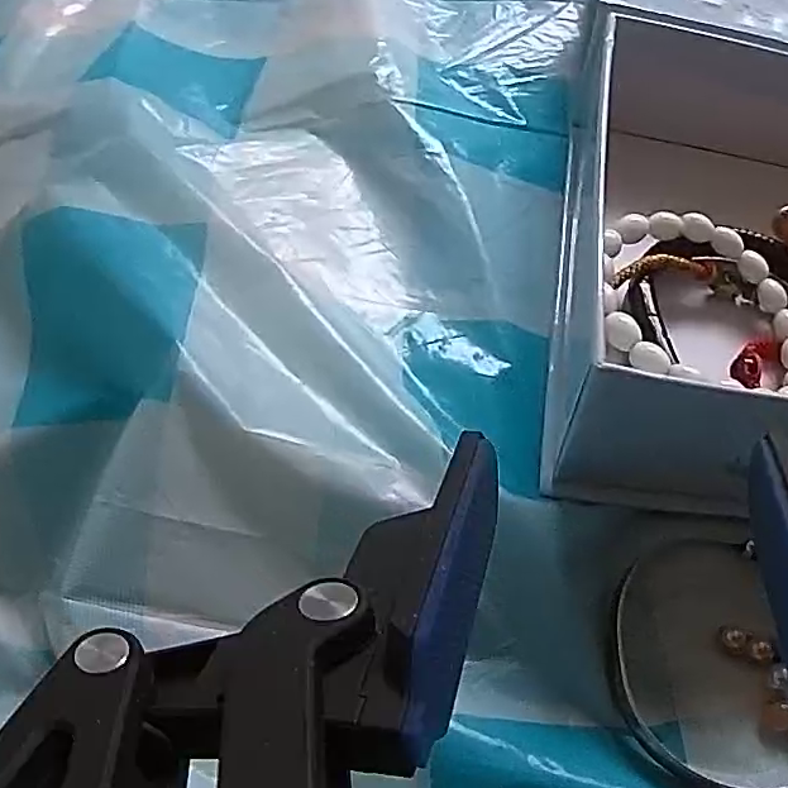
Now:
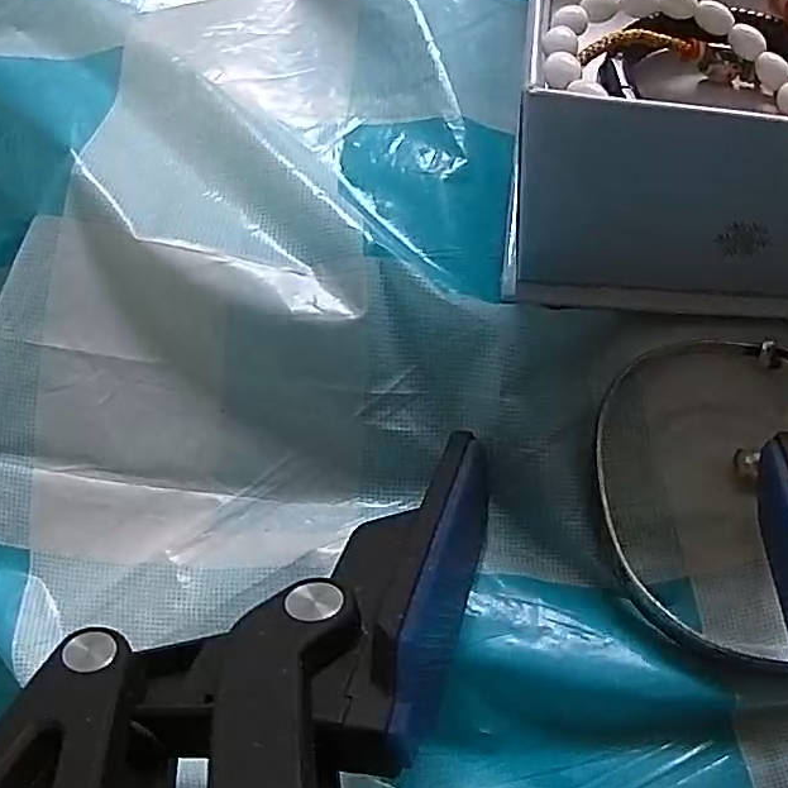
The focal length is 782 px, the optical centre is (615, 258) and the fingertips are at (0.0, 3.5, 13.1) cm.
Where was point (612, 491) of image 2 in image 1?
[625, 648]
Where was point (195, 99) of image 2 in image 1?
[276, 289]
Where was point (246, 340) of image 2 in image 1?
[339, 523]
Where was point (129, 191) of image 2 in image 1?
[229, 381]
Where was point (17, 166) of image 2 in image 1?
[110, 334]
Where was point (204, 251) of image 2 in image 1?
[301, 443]
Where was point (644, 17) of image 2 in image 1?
[667, 238]
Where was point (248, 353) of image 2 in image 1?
[340, 533]
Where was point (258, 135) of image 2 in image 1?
[333, 331]
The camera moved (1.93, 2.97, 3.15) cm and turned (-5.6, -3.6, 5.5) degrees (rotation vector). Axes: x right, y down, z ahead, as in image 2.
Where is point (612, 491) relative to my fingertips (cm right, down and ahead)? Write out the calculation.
In image 1: (625, 648)
Lens distortion: noticeable, but triangulation still works here
Corrected for the turn = (625, 648) rotated by (5.6, 3.6, -5.5) degrees = (705, 553)
Shift in x = 705 - 612 = 93 px
Pixels from centre = 705 - 615 = 90 px
Depth = (focal length · move right - pixels from centre · move ahead) / shift = (782 · 1.93 - 90 · 3.15) / 93 = (1509.26 - 283.5) / 93 = 1225.76 / 93 = 13.2 cm
Right of the camera ≈ -0.1 cm
Down from the camera ≈ 4.1 cm
Offset = (right, down, depth) - fingertips = (-0.1, 4.1, 13.2) - (0.0, 3.5, 13.1) = (-0.1, 0.6, 0.1) cm
Is that point where the fingertips would close? yes
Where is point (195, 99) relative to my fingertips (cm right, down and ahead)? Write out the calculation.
In image 1: (276, 289)
Lens distortion: too large to triangulate
Estimated depth ≈ 13.7 cm
Right of the camera ≈ -8.3 cm
Down from the camera ≈ -3.2 cm
Offset = (right, down, depth) - fingertips = (-8.3, -3.2, 13.7) - (0.0, 3.5, 13.1) = (-8.3, -6.7, 0.6) cm
Is that point where the fingertips would close? no
